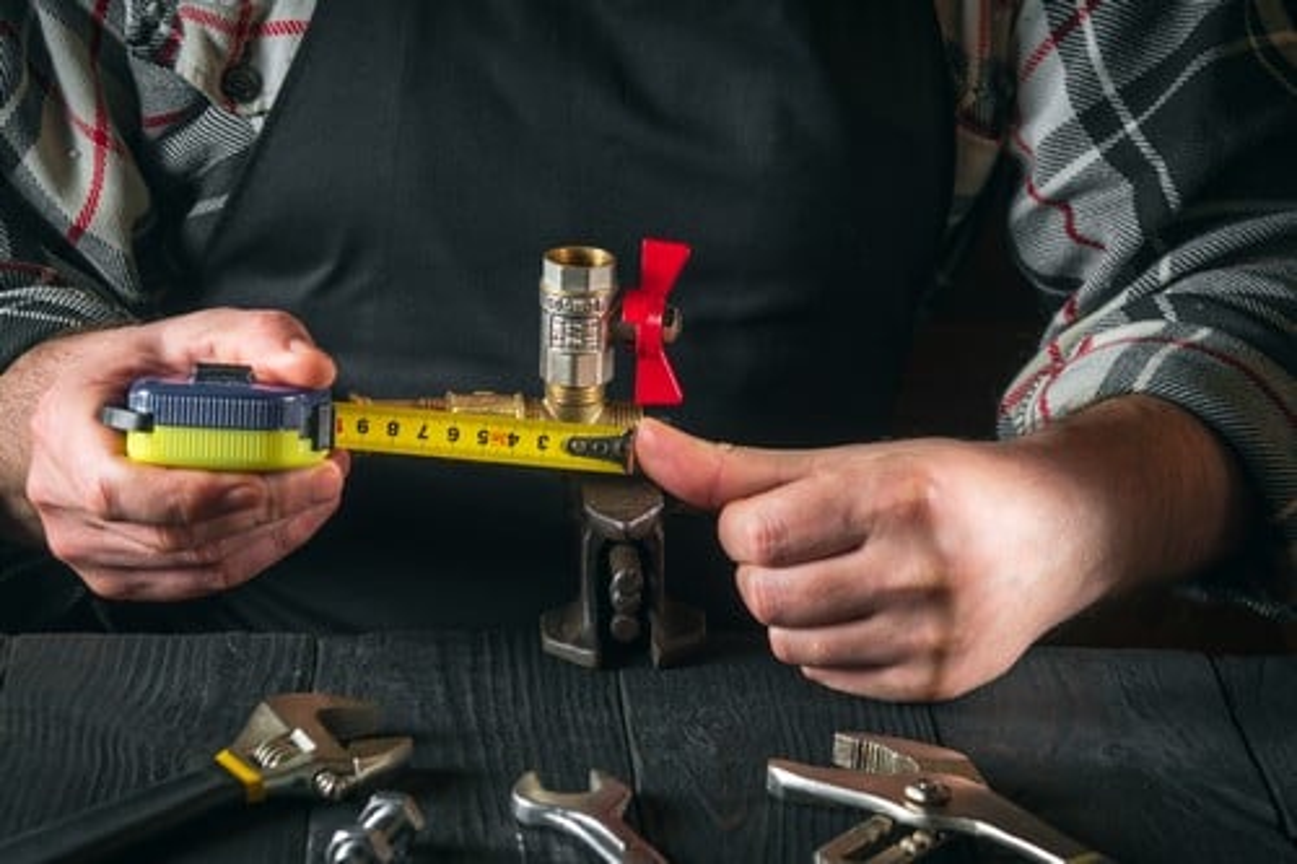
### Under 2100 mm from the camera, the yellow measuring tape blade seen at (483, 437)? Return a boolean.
True

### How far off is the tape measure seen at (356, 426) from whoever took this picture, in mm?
1116 mm

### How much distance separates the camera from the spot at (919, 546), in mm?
1079 mm

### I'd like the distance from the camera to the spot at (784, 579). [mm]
1074 mm

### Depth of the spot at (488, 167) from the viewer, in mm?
1224 mm

